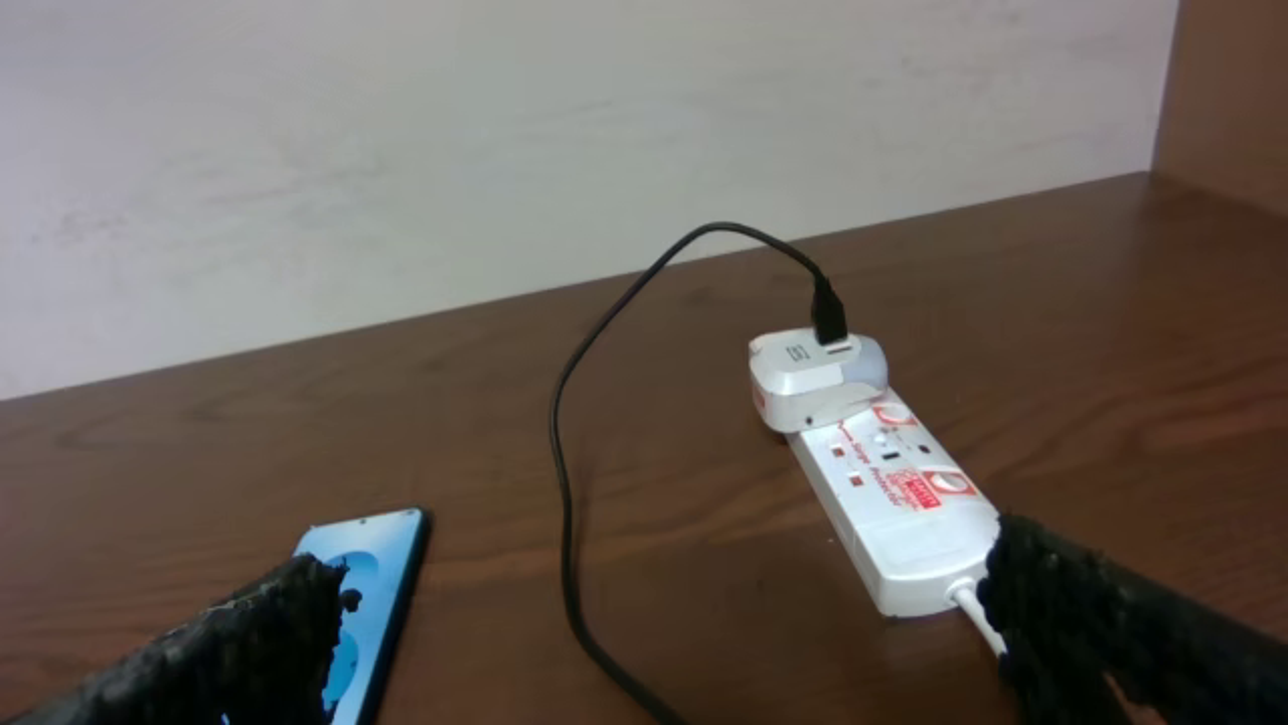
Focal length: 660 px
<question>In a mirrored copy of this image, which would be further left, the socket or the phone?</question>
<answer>the socket</answer>
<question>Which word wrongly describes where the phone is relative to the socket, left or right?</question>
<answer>right</answer>
